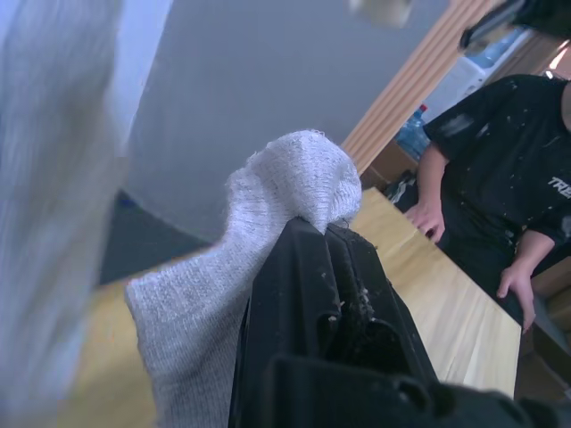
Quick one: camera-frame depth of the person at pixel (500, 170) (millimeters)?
913 mm.

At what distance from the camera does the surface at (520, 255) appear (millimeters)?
954 mm.

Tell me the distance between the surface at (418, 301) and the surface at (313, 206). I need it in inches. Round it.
16 in.

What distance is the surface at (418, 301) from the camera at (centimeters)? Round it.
44 cm.

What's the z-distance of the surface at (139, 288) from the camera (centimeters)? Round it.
9 cm.

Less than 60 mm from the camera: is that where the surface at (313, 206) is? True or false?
False.

